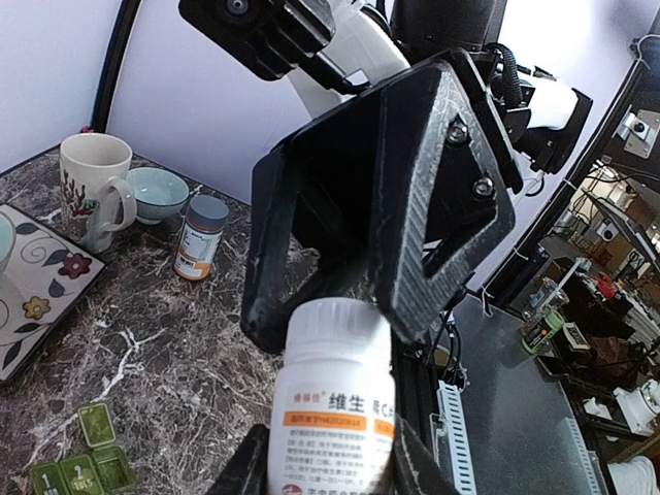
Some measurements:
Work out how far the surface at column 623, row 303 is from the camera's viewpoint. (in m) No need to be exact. Relative to the camera, the surface at column 623, row 303 sits at a depth of 2.81 meters.
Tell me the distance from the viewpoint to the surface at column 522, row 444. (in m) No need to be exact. From the lens, the surface at column 522, row 444 is about 0.46 meters away.
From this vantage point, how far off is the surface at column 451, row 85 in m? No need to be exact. The distance between the lens and the surface at column 451, row 85 is 0.10 meters.
